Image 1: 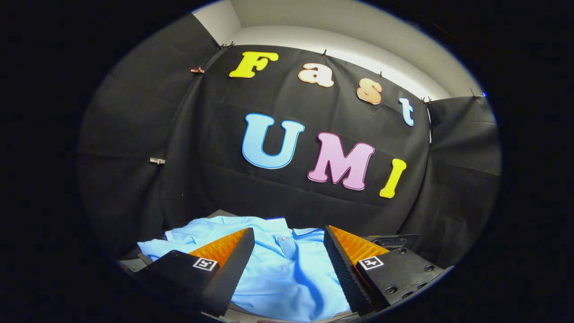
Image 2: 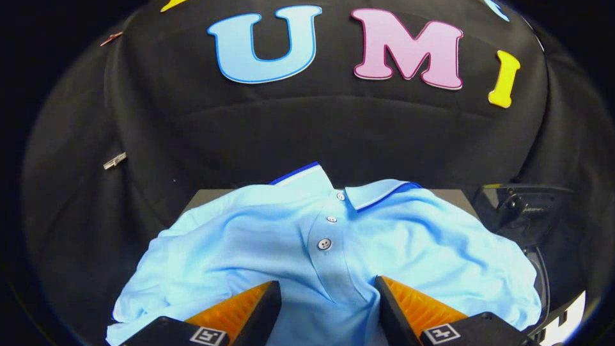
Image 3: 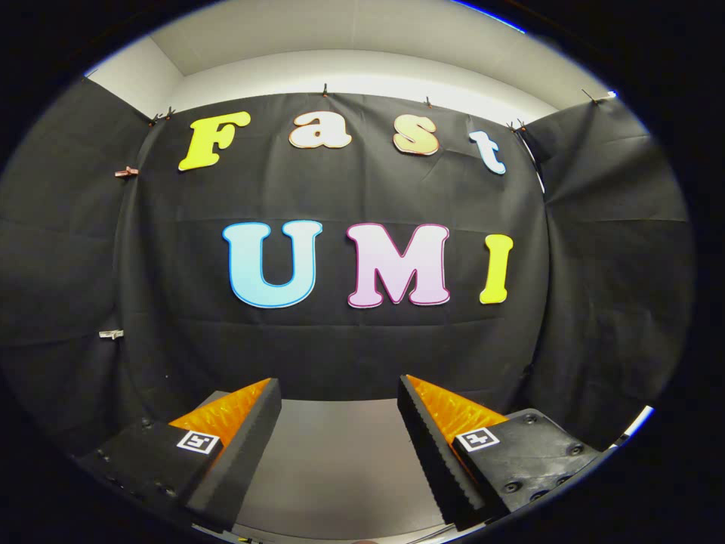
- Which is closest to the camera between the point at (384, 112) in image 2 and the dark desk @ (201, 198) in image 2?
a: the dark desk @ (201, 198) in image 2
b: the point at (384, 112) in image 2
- a
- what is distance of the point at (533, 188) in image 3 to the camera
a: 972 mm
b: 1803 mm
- a
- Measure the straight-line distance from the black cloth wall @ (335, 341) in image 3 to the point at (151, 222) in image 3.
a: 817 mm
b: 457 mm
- a
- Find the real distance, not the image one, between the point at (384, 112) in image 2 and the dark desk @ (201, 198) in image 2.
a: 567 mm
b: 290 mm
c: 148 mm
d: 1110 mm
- a
